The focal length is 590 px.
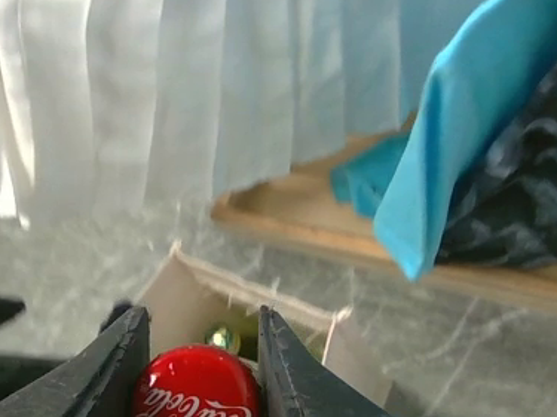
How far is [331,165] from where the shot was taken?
2.375 ft

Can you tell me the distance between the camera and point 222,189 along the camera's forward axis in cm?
57.7

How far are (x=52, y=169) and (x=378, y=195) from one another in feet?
1.164

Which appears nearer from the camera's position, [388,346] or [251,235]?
[388,346]

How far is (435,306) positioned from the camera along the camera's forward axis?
24.60 inches

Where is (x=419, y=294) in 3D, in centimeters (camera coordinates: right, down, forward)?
(14.9, 9.3, 63.4)

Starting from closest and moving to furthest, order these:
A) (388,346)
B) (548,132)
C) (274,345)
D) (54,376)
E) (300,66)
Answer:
1. (54,376)
2. (274,345)
3. (548,132)
4. (300,66)
5. (388,346)

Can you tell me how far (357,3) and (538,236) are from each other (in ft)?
0.802

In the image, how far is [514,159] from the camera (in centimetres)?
38.0

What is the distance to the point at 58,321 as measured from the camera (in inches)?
28.41

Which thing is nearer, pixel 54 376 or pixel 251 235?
pixel 54 376

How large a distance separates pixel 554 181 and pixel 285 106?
23.2 centimetres

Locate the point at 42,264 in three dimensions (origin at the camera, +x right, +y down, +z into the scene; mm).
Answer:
(-323, 77, 768)

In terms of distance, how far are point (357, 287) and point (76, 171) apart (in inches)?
13.01

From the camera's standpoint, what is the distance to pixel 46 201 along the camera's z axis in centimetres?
48.2

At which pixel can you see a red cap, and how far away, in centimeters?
(193, 411), 10.9 centimeters

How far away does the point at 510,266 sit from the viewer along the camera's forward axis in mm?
565

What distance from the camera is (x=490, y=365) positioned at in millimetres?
585
